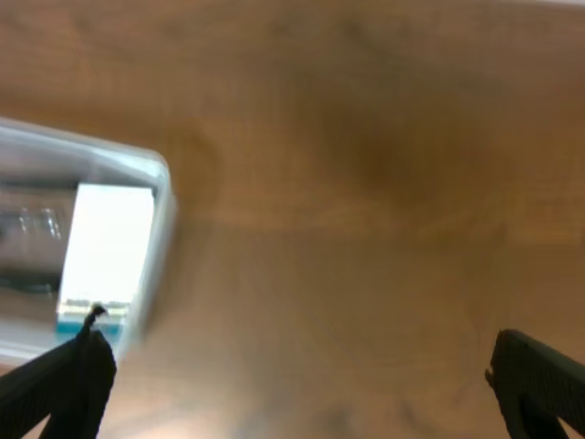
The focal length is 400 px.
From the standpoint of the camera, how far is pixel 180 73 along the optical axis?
1.564 ft

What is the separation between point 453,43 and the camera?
514mm

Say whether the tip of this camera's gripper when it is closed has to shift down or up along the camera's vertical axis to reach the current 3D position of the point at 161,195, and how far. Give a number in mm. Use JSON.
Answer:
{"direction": "up", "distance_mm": 60}

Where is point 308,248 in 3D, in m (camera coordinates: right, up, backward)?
(0.018, -0.032, -0.440)

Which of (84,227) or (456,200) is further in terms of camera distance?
(456,200)

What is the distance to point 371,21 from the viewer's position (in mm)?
512

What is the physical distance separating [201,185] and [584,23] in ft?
1.855

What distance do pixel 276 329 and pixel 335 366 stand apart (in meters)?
0.073

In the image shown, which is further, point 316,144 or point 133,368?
point 316,144

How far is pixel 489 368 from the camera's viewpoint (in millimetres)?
423

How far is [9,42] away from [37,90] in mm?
75

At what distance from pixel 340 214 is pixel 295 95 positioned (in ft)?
0.511

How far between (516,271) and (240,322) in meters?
0.318

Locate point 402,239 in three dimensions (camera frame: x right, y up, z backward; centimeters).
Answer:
(12.6, -2.3, -44.9)

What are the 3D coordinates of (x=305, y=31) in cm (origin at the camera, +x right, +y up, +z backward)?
(1.7, 24.0, -50.1)

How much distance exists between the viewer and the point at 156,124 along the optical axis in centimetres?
46.0

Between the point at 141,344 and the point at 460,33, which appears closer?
the point at 141,344

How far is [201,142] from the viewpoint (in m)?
0.459

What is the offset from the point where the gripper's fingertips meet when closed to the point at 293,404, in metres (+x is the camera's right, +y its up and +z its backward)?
(-0.001, -0.154, -0.308)

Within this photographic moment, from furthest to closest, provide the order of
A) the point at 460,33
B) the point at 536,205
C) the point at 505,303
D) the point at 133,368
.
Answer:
the point at 460,33 > the point at 536,205 > the point at 505,303 > the point at 133,368

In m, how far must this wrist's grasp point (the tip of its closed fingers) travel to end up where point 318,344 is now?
0.338

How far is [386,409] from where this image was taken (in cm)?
40.8

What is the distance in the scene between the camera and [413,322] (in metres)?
0.429

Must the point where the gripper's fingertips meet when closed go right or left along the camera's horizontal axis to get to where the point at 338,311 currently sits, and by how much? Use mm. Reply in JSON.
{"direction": "right", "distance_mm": 48}

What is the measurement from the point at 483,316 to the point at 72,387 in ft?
1.464

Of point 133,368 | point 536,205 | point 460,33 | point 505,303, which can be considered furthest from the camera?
point 460,33

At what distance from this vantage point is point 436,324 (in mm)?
430
